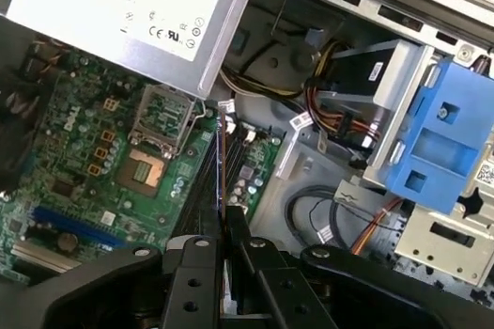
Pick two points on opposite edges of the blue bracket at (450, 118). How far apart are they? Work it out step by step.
True span ≈ 8.1 cm
Endpoints: (412, 201), (473, 71)
Apparent span = √((473 − 412)² + (201 − 71)²) = 144 px
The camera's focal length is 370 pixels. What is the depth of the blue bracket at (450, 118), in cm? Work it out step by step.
Distance from the camera = focal length × true span / apparent span = 370 × 8.1 / 144 = 20.8 cm
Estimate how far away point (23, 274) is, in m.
0.376
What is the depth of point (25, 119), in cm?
28.6
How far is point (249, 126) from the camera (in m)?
0.363
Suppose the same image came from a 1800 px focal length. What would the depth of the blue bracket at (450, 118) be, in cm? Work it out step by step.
Distance from the camera = focal length × true span / apparent span = 1800 × 8.1 / 144 = 101.2 cm
